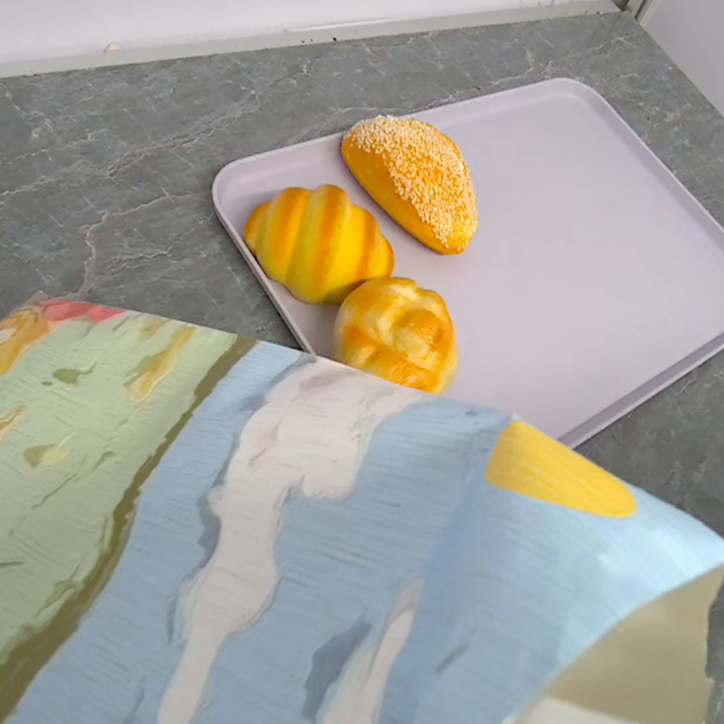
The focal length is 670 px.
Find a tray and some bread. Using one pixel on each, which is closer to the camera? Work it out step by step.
Tray: at (597, 289), depth ~ 49.7 cm
Bread: at (406, 162), depth ~ 44.1 cm
Depths: 44.1 < 49.7
Closer to the camera: bread
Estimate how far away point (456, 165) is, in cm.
45.1
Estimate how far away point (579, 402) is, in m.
0.442
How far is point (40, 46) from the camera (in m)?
0.469
